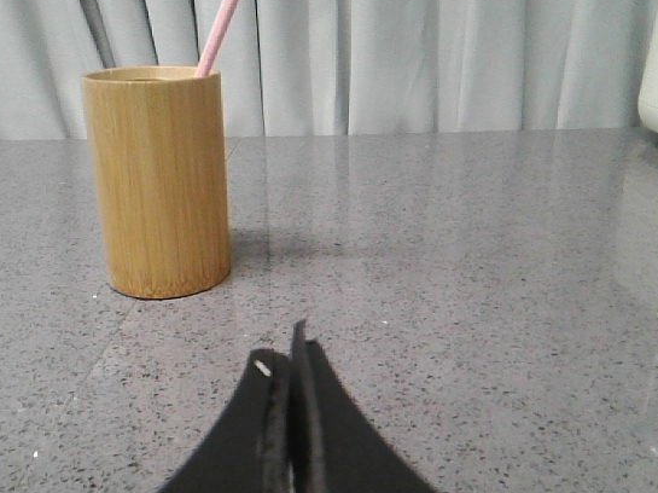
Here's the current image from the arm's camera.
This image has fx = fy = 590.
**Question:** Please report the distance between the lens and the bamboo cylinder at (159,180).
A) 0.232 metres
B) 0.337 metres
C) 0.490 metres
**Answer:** B

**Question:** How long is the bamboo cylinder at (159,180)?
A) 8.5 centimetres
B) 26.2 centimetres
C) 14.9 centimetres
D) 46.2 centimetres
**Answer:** C

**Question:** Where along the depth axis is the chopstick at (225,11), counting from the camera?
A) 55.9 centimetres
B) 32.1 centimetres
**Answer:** B

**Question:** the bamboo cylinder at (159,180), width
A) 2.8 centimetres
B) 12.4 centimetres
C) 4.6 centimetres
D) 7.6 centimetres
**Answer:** D

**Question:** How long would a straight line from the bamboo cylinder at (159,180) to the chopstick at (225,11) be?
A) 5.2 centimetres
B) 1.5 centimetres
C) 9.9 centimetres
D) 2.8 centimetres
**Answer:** C

